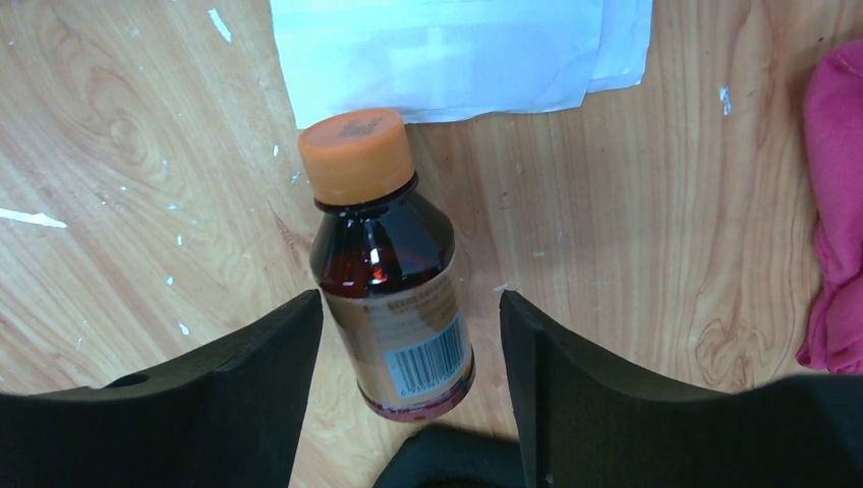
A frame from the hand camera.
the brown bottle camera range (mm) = 117
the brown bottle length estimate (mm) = 101
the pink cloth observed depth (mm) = 175
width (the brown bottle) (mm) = 40
